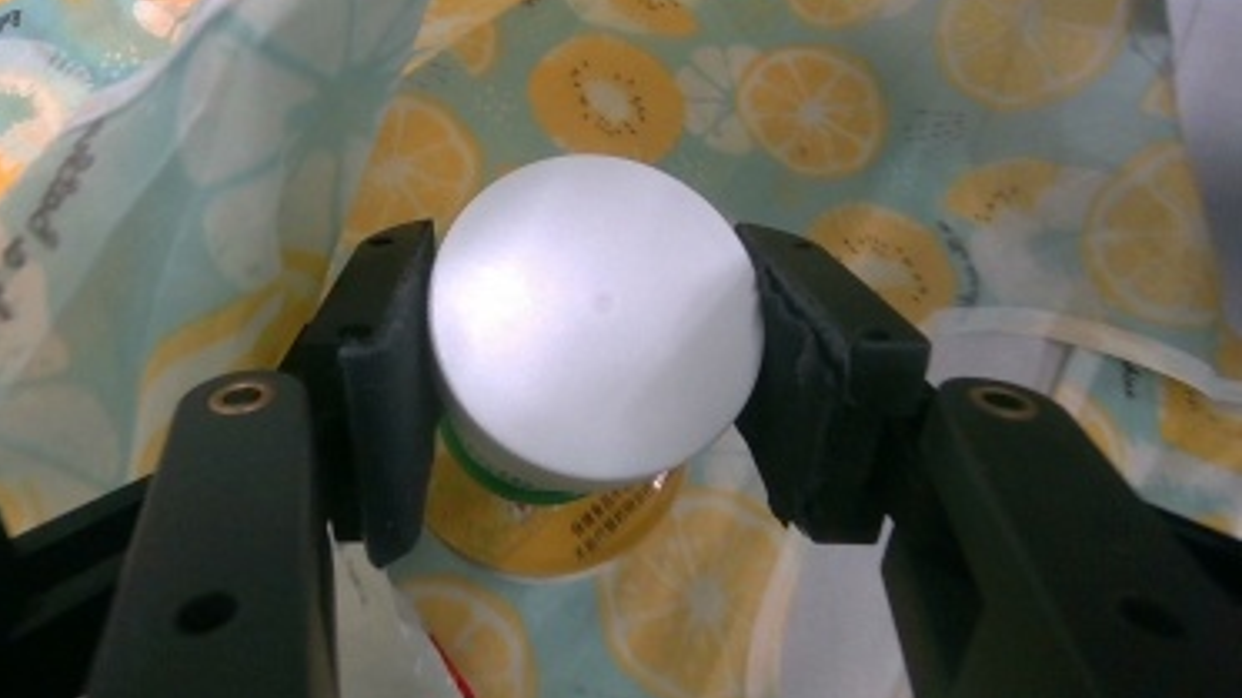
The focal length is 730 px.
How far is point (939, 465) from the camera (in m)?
0.070
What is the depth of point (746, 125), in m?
0.225
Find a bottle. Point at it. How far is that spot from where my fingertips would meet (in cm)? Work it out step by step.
Where the fingertips would meet: at (566, 319), depth ≈ 10.8 cm
Bottle: at (589, 338), depth ≈ 7.7 cm
Forward = object depth - fingertip depth = 7.7 - 10.8 = -3.1 cm
Right of the fingertips ≈ 0.1 cm
Down from the fingertips ≈ 0.3 cm
Total distance = √(forward² + right² + down²) = √((-3.1)² + 0.1² + 0.3²) = 3.1 cm
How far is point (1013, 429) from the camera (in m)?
0.069
